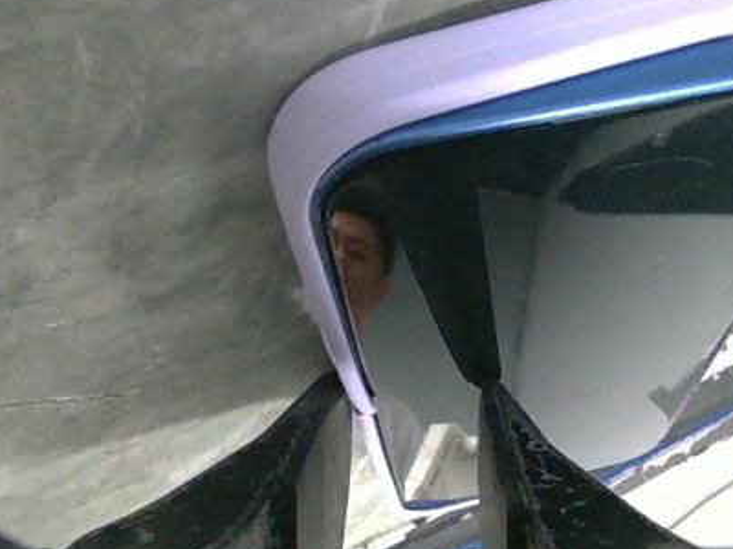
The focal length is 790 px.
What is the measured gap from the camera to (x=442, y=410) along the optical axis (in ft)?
0.504

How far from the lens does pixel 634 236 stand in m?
0.117

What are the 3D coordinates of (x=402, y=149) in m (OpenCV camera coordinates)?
(0.004, -0.014, 0.091)

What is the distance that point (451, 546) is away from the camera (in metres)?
0.295

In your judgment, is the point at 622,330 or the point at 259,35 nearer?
the point at 259,35

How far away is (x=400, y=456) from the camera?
0.168 metres

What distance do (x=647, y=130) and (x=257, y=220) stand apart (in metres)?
0.052

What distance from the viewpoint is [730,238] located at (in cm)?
12.4

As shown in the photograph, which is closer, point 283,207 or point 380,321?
point 283,207

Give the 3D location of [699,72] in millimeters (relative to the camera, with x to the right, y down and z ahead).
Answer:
(41, -25, 94)

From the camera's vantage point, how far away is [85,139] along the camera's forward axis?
3.34 inches

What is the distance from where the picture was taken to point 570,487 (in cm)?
8.9

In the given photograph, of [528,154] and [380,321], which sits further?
[380,321]

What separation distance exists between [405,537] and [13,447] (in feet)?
0.557

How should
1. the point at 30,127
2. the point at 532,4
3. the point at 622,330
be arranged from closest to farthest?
1. the point at 30,127
2. the point at 532,4
3. the point at 622,330

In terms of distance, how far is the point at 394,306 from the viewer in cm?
11.9

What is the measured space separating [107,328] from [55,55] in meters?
0.043

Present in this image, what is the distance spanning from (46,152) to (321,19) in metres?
0.032

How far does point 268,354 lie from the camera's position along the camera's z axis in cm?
13.4

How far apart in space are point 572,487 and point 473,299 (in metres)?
0.040

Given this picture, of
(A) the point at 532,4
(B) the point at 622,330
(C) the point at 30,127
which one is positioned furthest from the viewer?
(B) the point at 622,330

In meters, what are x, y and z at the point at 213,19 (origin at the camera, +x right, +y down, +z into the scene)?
(-0.015, -0.025, 0.081)

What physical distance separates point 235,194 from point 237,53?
2.1cm
